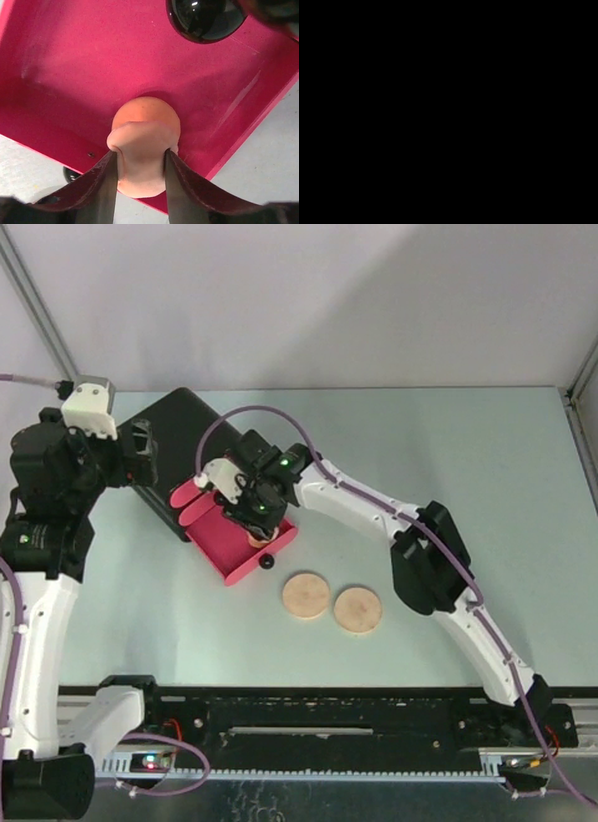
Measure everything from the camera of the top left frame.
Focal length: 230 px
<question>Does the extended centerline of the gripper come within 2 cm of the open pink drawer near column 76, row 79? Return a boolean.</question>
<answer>False</answer>
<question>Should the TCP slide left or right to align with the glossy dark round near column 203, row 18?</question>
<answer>right</answer>
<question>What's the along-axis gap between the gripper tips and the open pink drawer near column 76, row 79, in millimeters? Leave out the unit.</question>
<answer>57</answer>
